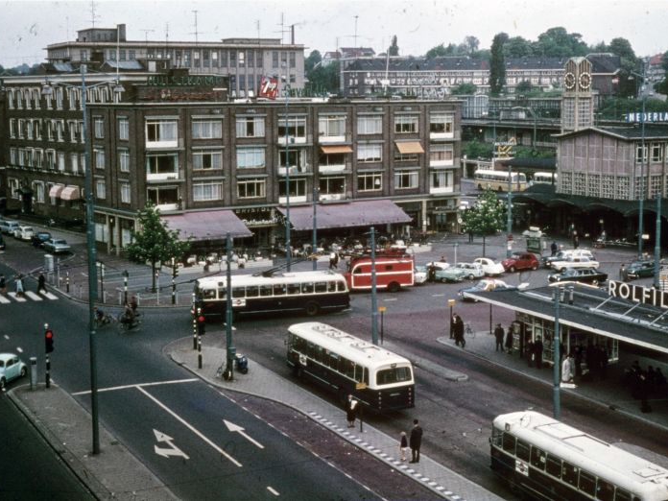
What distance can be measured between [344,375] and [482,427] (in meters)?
6.33

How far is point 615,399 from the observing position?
1610 inches

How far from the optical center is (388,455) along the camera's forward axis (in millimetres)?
34481

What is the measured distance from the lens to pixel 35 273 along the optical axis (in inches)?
2829

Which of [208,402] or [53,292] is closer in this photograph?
[208,402]

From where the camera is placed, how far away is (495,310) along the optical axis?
59845 millimetres

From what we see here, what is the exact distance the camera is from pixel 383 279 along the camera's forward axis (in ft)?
218

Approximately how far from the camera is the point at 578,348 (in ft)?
145

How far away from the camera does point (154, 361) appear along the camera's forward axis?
4760cm

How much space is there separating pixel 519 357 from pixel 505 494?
59.0ft

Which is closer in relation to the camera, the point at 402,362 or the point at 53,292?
the point at 402,362

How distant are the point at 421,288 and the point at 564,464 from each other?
40.5 meters

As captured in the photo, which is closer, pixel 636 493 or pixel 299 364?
pixel 636 493

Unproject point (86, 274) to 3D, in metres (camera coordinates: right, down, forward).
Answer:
(-19.04, 1.89, 72.32)

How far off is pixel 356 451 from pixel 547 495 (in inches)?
325

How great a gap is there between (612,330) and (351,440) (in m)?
12.4

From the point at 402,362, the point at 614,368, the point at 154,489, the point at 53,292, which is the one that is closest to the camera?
the point at 154,489

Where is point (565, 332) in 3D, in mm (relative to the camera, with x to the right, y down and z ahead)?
(10971, 3885, 44568)

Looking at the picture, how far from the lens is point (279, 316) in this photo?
57793 millimetres

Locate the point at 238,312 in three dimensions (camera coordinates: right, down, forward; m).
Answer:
(-5.74, 3.72, 56.50)

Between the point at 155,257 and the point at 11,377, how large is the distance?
71.8 feet

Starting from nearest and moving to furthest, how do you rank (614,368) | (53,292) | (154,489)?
(154,489) → (614,368) → (53,292)

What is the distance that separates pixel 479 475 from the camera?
32406 millimetres
